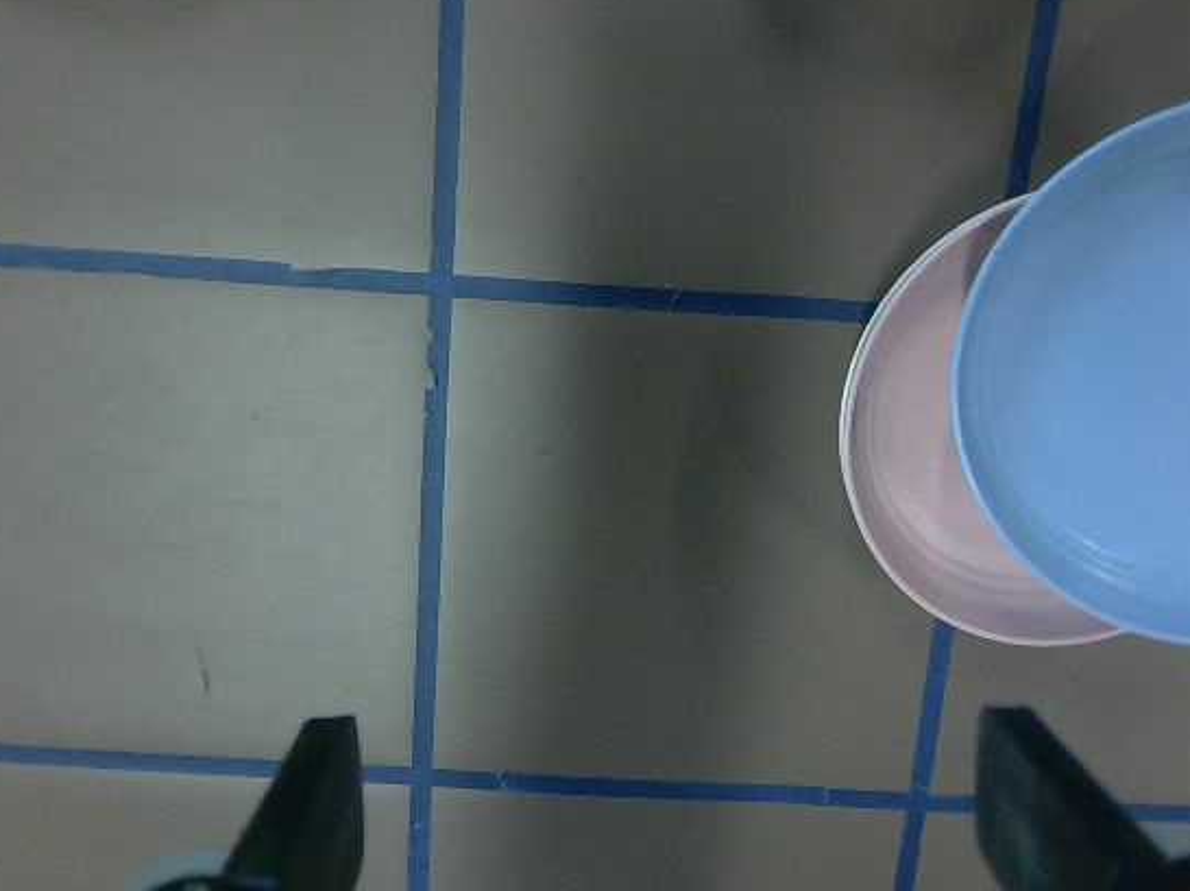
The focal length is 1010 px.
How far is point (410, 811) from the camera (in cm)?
49.5
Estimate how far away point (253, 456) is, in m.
0.456
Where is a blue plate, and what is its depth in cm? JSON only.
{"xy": [1116, 325], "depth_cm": 43.7}
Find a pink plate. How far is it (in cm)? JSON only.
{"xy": [929, 532], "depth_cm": 45.5}
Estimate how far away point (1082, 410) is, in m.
0.446
